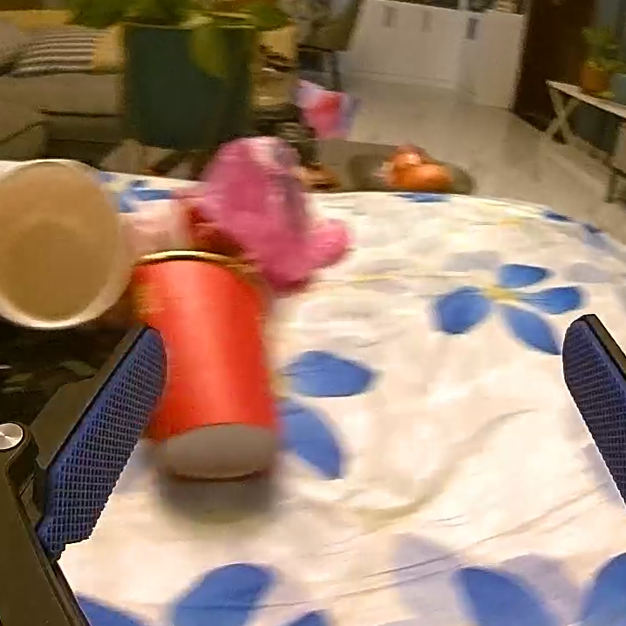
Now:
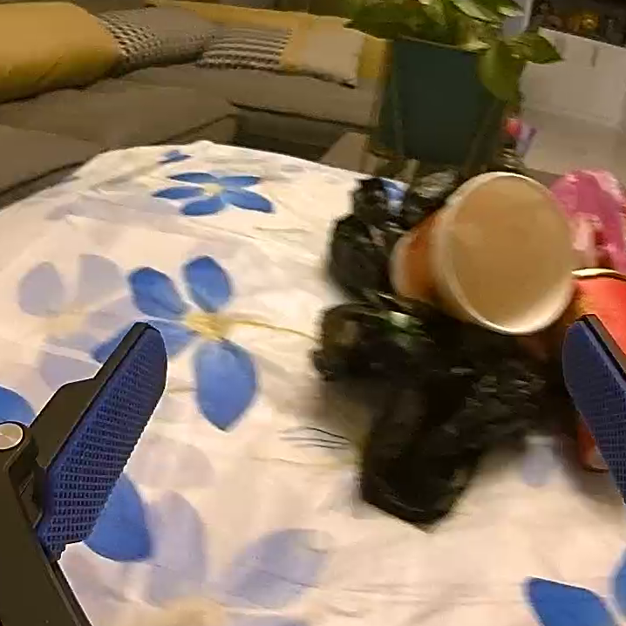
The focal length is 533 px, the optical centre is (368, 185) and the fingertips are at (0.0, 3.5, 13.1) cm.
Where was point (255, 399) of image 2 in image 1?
out of view
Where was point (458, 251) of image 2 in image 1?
out of view
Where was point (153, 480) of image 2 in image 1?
out of view
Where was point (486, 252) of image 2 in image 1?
[17, 245]
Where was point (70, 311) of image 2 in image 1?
out of view
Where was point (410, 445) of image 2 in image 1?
out of view
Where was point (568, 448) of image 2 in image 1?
[152, 453]
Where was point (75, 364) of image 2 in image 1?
out of view
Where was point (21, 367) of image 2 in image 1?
out of view
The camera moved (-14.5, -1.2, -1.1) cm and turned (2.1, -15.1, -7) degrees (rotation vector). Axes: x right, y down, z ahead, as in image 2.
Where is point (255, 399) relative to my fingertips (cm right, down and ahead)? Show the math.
Same point in image 1: out of view, so can't triangulate
Depth by eye ~ 22.5 cm
Right of the camera ~ -5.1 cm
Down from the camera ~ 9.8 cm
From the fingertips = (right, down, depth) - fingertips = (-5.1, 9.8, 22.5) - (0.0, 3.5, 13.1) = (-5.1, 6.3, 9.4) cm
Would the fingertips close on that exact spot? no
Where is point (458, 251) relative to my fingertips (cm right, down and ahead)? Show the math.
Same point in image 1: out of view, so can't triangulate
Depth by eye ~ 22.8 cm
Right of the camera = (x - centre x) * depth / focal length = (458 - 368) * 22.8 / 533 = 3.8 cm
Down from the camera = (y - centre y) * depth / focal length = (251 - 185) * 22.8 / 533 = 2.8 cm
From the fingertips = (right, down, depth) - fingertips = (3.8, 2.8, 22.8) - (0.0, 3.5, 13.1) = (3.8, -0.7, 9.7) cm
Would the fingertips close on that exact spot? no
